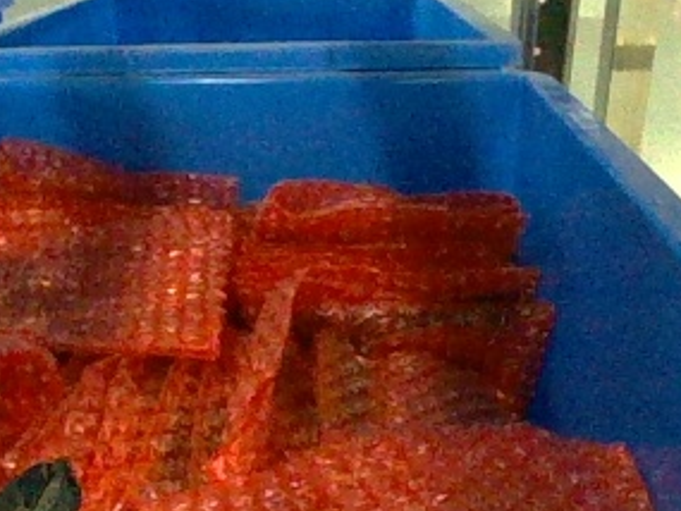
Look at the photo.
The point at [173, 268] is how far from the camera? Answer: About 45.0 cm.
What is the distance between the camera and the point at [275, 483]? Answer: About 30.1 cm.
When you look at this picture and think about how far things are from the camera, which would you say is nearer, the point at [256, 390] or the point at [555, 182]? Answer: The point at [256, 390].
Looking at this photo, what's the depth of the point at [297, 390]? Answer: About 40.1 cm.
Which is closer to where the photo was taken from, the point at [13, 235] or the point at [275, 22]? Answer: The point at [13, 235].
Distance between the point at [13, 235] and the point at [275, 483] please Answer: About 25.8 cm.
